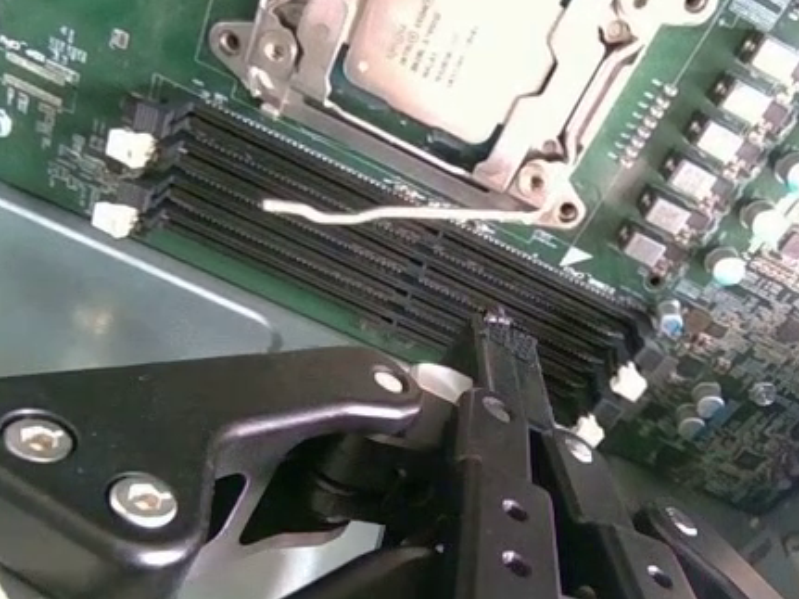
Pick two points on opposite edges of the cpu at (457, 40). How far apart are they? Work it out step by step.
True size ≈ 4.5 cm
Edge pixels: (358, 17), (551, 62)
Size in the image = √((551 − 358)² + (62 − 17)²) = 198 px
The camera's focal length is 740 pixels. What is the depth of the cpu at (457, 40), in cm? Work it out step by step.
Depth = focal length × true size ÷ size in the image = 740 × 4.5 ÷ 198 = 16.8 cm
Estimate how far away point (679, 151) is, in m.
0.183
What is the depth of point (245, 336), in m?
0.205
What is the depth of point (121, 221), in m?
0.188
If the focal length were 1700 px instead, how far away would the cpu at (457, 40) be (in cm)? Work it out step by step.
Depth = focal length × true size ÷ size in the image = 1700 × 4.5 ÷ 198 = 38.6 cm
